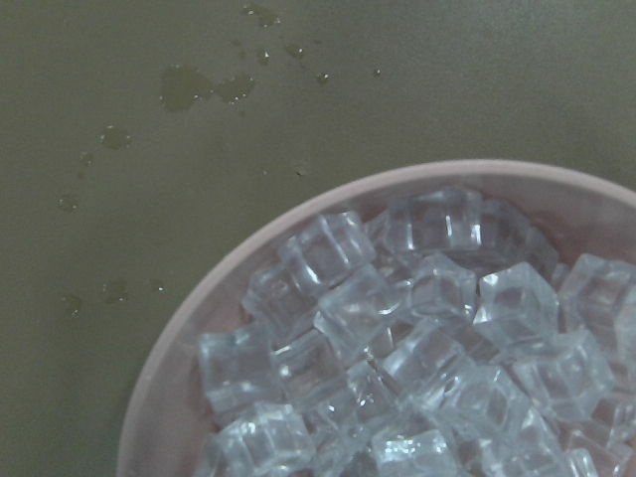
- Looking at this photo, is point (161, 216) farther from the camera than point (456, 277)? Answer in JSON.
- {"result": true}
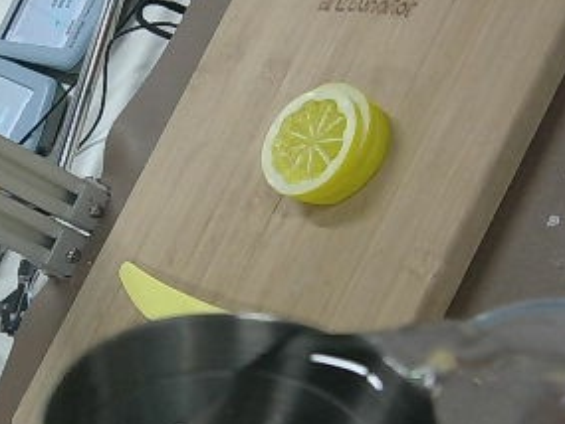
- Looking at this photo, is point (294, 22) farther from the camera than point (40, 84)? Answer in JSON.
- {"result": false}
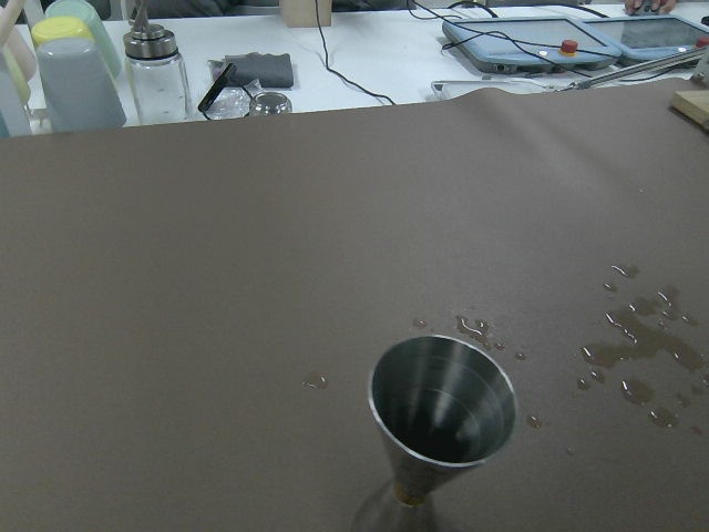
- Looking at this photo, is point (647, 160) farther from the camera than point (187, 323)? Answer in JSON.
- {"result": true}
